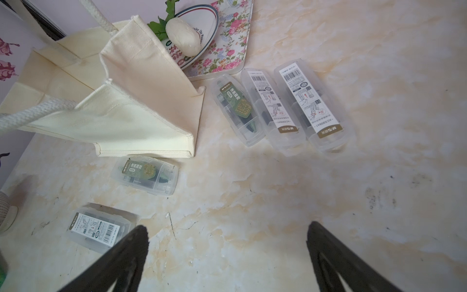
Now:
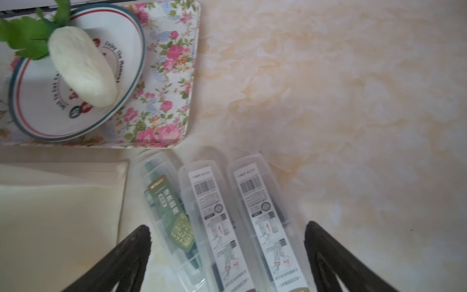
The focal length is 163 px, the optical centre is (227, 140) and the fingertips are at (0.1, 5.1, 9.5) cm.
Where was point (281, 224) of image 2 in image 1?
[316, 92]
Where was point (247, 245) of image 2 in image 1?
[289, 108]
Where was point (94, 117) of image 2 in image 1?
[186, 63]
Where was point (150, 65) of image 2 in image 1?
[220, 34]
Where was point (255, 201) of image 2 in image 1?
[296, 83]
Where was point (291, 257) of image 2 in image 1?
[325, 109]
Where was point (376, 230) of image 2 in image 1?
[407, 95]
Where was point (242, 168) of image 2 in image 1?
[286, 67]
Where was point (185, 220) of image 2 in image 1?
[245, 101]
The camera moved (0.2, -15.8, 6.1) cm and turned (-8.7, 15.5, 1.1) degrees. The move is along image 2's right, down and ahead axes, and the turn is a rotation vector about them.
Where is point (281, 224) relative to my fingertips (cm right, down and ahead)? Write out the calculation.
Same point in image 1: (316, 92)
Lens distortion: small
With the camera's turn undone = (316, 92) rotated by (8.7, -15.5, -1.1) degrees = (267, 69)
Parallax in y = 69 − 224 = -155 px
Pixels from centre = 69 − 140 = -71 px
Depth = (focal length × move down − pixels from centre × move ahead) / parallax = (163 × (-15.8) − (-71) × 6.1) / (-155) = (-2575.4 − (-433.1)) / (-155) = -2142.3 / (-155) = 13.8 cm
Right of the camera ≈ 4.6 cm
Down from the camera ≈ 6.7 cm
From the fingertips = (right, down, depth) − fingertips = (4.6, 6.7, 13.8) − (0.1, 5.1, 9.5) = (4.5, 1.6, 4.3) cm
Would closing now pinch that exact spot? no
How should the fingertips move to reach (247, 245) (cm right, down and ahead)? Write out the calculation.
Same point in image 1: (289, 108)
Lens distortion: small
With the camera's turn undone = (289, 108) rotated by (8.7, -15.5, -1.1) degrees = (243, 83)
Parallax in y = 83 − 245 = -162 px
Pixels from centre = 83 − 140 = -57 px
Depth = (focal length × move down − pixels from centre × move ahead) / parallax = (163 × (-15.8) − (-57) × 6.1) / (-162) = (-2575.4 − (-347.7)) / (-162) = -2227.7 / (-162) = 13.8 cm
Right of the camera ≈ 1.7 cm
Down from the camera ≈ 8.3 cm
From the fingertips = (right, down, depth) − fingertips = (1.7, 8.3, 13.8) − (0.1, 5.1, 9.5) = (1.6, 3.2, 4.3) cm
Would closing now pinch that exact spot? no
